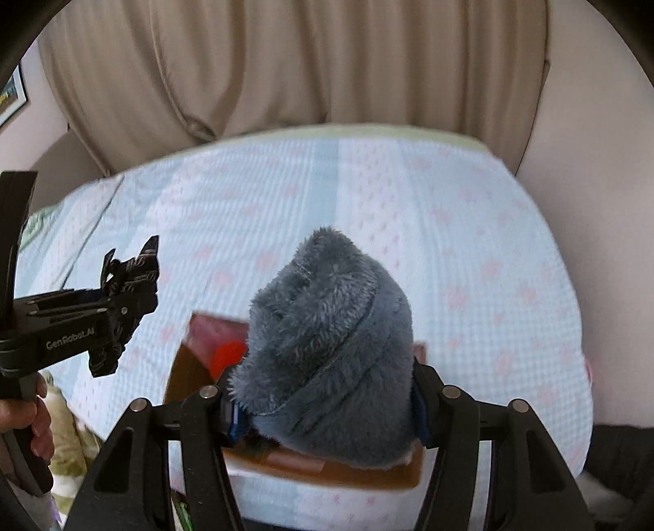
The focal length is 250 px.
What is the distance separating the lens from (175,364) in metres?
0.271

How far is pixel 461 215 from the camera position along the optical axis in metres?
0.477

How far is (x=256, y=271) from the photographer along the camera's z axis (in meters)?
0.454

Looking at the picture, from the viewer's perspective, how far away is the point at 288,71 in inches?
24.10

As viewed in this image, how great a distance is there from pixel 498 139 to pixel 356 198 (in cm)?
66.1

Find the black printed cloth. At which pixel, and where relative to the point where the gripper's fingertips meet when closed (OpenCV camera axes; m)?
[131, 286], offset (-0.149, -0.031, 0.017)

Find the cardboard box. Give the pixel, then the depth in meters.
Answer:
[193,362], 0.304 meters

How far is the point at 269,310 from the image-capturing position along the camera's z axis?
0.257 ft

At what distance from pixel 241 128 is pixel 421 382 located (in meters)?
0.996

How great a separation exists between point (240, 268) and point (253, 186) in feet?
0.853

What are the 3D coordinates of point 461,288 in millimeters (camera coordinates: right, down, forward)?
(232, 16, 391)

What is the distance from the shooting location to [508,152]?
2.171 feet

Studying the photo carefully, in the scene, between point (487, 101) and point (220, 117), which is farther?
point (220, 117)

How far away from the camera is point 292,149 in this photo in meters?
0.669

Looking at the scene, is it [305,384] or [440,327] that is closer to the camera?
[305,384]

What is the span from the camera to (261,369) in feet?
0.236

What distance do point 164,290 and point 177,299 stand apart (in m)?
0.052

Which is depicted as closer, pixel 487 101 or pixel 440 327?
pixel 440 327

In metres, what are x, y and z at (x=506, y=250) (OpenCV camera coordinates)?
(0.366, -0.058, 0.416)
